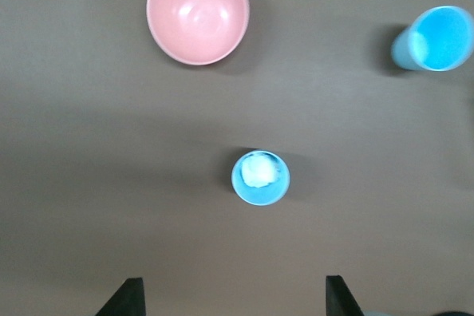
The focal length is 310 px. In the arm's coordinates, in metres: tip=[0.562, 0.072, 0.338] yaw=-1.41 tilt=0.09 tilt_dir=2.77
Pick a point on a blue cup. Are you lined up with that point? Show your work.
Blue cup: at (438, 42)
Going straight down, the gripper lands at: (257, 166)
Offset right in the image ≈ 0.257 m
Offset up in the image ≈ 0.176 m
Image right, in the arm's axes = (cos(yaw), sin(yaw)) = (cos(-1.41), sin(-1.41)) = (0.160, -0.987)
Image up, in the arm's axes = (-sin(yaw), cos(yaw)) = (0.987, 0.160)
Move = offset right · image right + offset up · image up = 0.257 · (0.160, -0.987) + 0.176 · (0.987, 0.160) = (0.215, -0.225) m
Goal = tip + move = (0.562, 0.072) + (0.215, -0.225) = (0.777, -0.153) m
Length of the move = √(0.215² + (-0.225)²) = 0.311 m
Lined up (within 0.02 m)? 0.311 ≥ 0.02, so no
